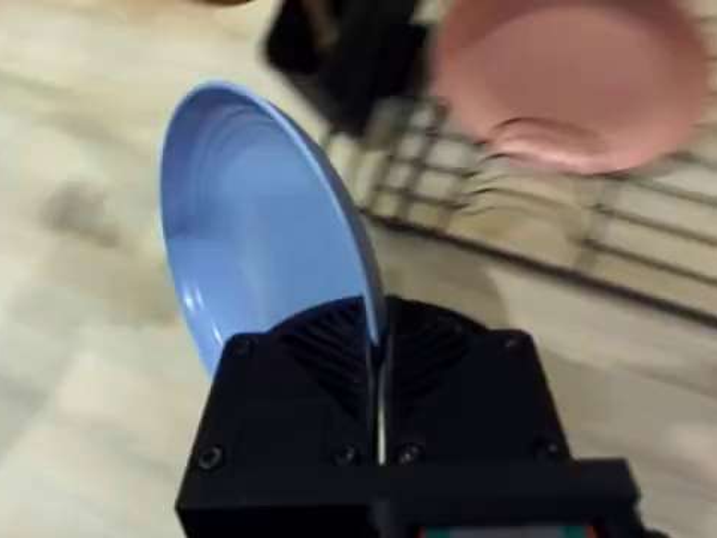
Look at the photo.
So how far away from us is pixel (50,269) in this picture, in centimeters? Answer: Approx. 53.0 cm.
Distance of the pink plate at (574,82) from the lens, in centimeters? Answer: Approx. 36.6 cm.
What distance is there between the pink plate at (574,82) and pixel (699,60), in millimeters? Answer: Approx. 79 mm.
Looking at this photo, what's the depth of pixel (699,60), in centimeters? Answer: Approx. 30.2 cm.
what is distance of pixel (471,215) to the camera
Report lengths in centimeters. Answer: Approx. 43.8 cm.
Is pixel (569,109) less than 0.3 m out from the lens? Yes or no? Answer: No.
